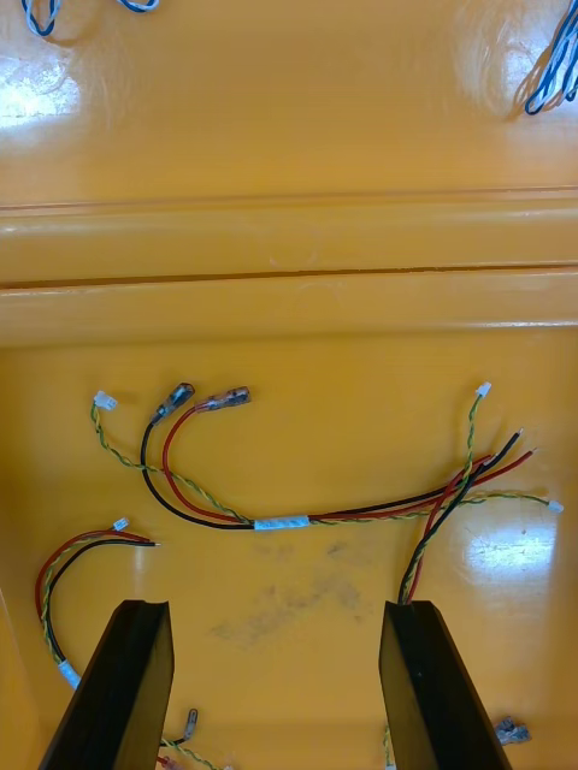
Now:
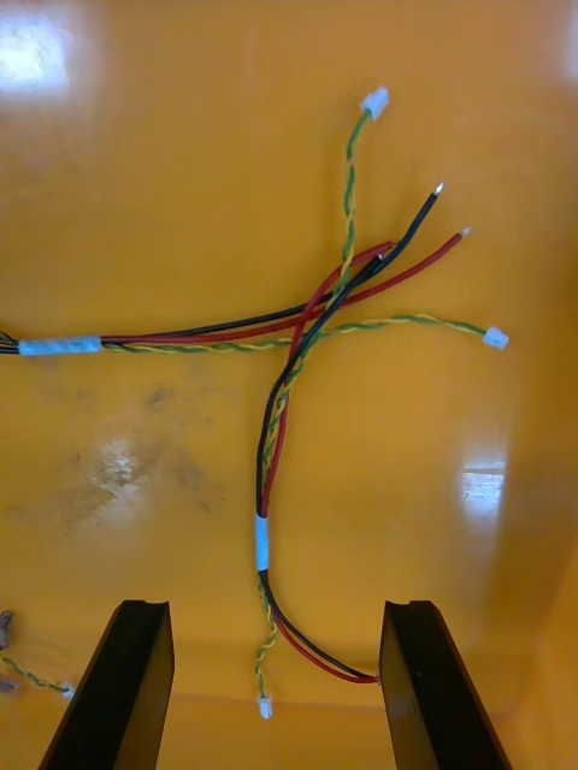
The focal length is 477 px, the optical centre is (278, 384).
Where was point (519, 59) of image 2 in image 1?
[560, 366]
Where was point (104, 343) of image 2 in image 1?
[310, 520]
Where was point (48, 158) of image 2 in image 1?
[290, 418]
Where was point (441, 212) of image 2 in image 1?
[519, 439]
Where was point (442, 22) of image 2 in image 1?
[519, 351]
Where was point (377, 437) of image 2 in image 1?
[478, 567]
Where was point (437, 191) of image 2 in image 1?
[520, 432]
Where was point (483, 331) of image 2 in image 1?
[546, 502]
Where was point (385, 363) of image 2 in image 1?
[485, 522]
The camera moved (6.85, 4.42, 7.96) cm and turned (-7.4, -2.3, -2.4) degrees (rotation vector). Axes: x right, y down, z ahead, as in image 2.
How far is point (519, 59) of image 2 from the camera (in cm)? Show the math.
Same point in image 1: (560, 366)
Lens distortion: too large to triangulate
Estimated depth ≈ 10.1 cm
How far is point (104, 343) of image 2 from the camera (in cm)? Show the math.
Same point in image 1: (310, 520)
Lens distortion: small
With the camera's turn undone = (310, 520) rotated by (7.4, 2.3, 2.4) degrees = (324, 457)
Disparity in x = 324 - 104 = 220 px
Pixels from centre = 324 - 278 = 46 px
Depth = (focal length · move right - pixels from centre · move ahead) / disparity = (477 · 6.85 - 46 · 7.96) / 220 = (3267.45 - 366.16) / 220 = 2901.29 / 220 = 13.2 cm
